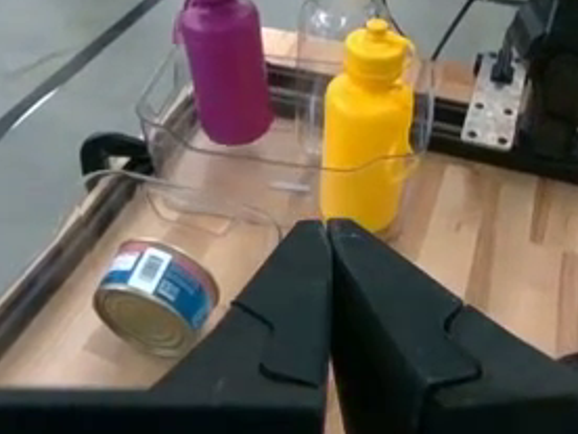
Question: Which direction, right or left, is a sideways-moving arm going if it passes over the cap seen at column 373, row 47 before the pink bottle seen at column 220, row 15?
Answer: Left

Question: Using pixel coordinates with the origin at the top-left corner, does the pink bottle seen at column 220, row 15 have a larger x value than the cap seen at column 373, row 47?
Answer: No

